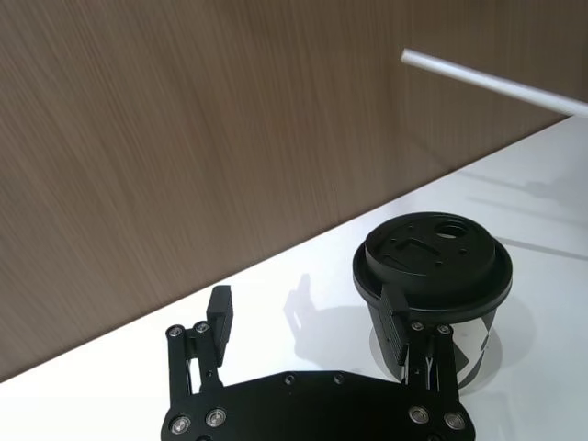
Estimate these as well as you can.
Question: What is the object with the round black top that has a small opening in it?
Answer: It is a cup with a lid, like a takeaway coffee cup.

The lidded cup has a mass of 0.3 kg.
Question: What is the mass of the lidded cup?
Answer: 0.3 kg

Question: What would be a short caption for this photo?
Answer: Robot gripper beside a lidded cup

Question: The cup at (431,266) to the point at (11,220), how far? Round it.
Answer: 32 centimetres

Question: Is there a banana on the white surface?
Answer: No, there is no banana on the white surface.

